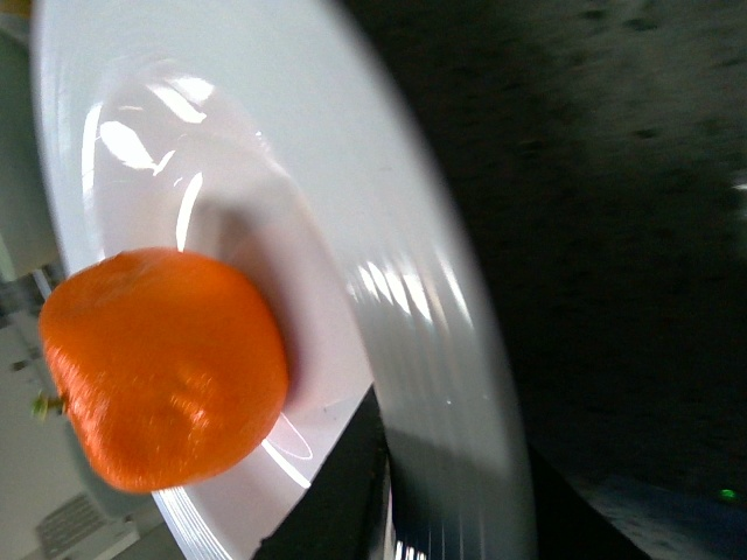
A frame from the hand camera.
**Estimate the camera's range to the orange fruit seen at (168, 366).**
4 in

